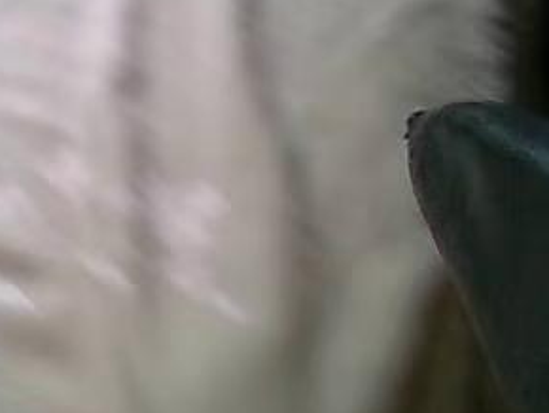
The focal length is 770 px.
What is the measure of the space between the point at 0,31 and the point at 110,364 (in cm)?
18.6

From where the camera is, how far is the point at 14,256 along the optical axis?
0.845ft

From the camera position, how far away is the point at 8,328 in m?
0.240

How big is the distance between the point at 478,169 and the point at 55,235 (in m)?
0.201

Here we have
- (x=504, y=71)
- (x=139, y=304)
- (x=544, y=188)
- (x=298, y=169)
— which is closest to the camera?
(x=544, y=188)

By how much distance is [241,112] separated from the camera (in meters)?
0.309

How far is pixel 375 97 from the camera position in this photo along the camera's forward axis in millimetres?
323

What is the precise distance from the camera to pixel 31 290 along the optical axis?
9.82 inches

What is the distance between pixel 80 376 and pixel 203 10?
7.51 inches

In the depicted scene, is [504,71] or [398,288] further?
[504,71]

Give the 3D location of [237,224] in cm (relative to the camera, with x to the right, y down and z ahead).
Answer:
(-1.4, 0.6, 27.0)

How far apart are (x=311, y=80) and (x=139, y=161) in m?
0.086

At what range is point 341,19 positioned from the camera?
35.4 cm

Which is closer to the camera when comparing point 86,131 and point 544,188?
point 544,188

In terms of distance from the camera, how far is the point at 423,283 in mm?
268

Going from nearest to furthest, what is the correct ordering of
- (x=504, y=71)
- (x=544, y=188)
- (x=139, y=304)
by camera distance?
(x=544, y=188), (x=139, y=304), (x=504, y=71)

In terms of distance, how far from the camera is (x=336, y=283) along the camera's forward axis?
0.259 m

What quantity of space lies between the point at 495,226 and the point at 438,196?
1.5 centimetres

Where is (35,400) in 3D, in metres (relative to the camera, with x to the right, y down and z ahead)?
(-0.072, 0.058, 0.226)

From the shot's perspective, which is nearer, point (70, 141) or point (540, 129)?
point (540, 129)

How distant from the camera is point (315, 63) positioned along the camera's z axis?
0.333 meters

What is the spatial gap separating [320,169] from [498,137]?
0.676 ft

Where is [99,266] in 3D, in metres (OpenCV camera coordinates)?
(-0.060, 0.020, 0.257)
